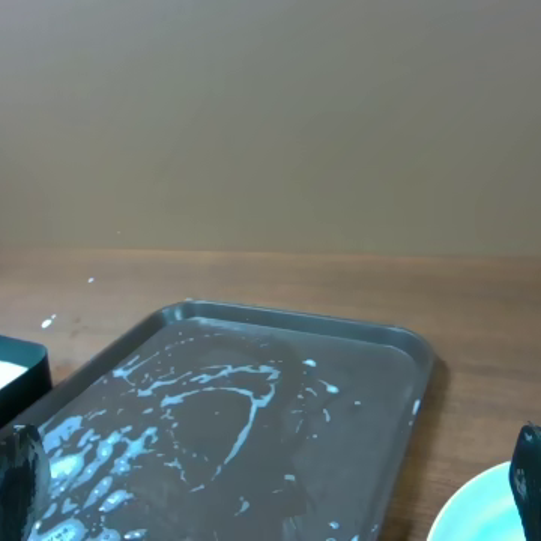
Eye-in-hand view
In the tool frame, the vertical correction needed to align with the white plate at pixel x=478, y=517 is 6.1 in down.
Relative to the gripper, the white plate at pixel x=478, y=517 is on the right.
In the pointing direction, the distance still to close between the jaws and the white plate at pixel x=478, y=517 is 4.2 in.
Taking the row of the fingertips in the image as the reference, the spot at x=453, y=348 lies above it.
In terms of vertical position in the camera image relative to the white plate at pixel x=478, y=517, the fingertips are further up.
